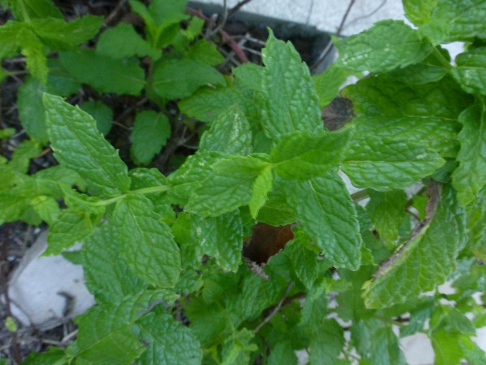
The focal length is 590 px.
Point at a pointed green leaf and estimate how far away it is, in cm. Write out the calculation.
Pixel: (422, 258)
Endpoints: (379, 307), (462, 209)
Size in pixels = √((462 - 379)² + (307 - 209)²) = 128 px
Real size ≈ 5.9 cm
Distance from the camera = focal length · real size / size in pixels = 590 · 5.9 / 128 = 27.2 cm
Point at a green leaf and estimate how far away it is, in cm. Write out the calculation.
Pixel: (409, 111)
Endpoints: (343, 94), (456, 119)
Size in pixels = √((456 - 343)² + (119 - 94)²) = 116 px
Real size ≈ 5.2 cm
Distance from the camera = focal length · real size / size in pixels = 590 · 5.2 / 116 = 26.4 cm
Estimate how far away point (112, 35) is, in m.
0.360
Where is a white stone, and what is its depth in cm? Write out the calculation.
Pixel: (46, 287)
Endpoints: (31, 247), (60, 322)
Size in pixels = √((60 - 31)² + (322 - 247)²) = 80 px
Real size ≈ 5.2 cm
Distance from the camera = focal length · real size / size in pixels = 590 · 5.2 / 80 = 38.4 cm
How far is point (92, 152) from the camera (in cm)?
24.2
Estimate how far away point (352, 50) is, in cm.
24.8
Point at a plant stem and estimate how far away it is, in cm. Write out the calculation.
Pixel: (133, 191)
Endpoints: (85, 202), (169, 187)
Size in pixels = √((169 - 85)² + (202 - 187)²) = 85 px
Real size ≈ 3.5 cm
Distance from the camera = focal length · real size / size in pixels = 590 · 3.5 / 85 = 24.3 cm
